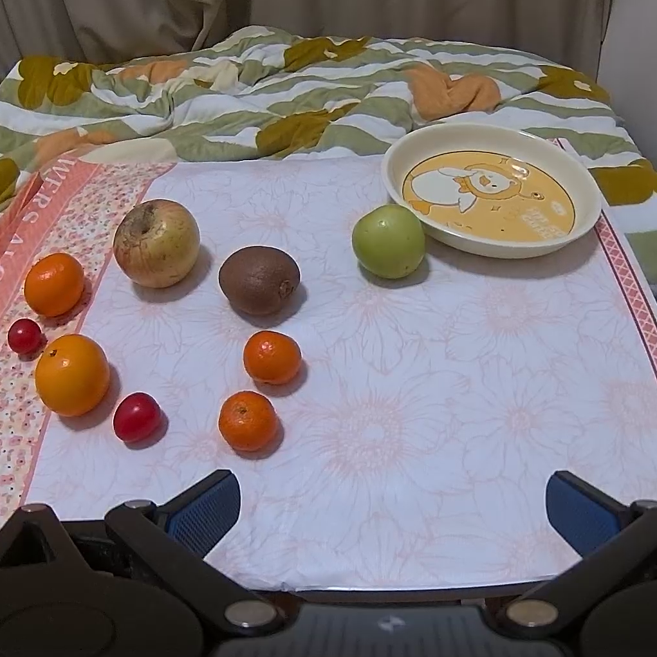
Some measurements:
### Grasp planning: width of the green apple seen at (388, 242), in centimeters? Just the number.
5.4

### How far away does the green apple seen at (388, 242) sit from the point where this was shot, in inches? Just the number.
13.3

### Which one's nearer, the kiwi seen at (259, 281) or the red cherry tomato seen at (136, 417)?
red cherry tomato

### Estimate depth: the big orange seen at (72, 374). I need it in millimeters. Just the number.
269

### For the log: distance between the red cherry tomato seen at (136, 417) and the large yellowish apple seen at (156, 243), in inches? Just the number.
5.3

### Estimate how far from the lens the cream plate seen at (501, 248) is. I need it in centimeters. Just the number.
34.9

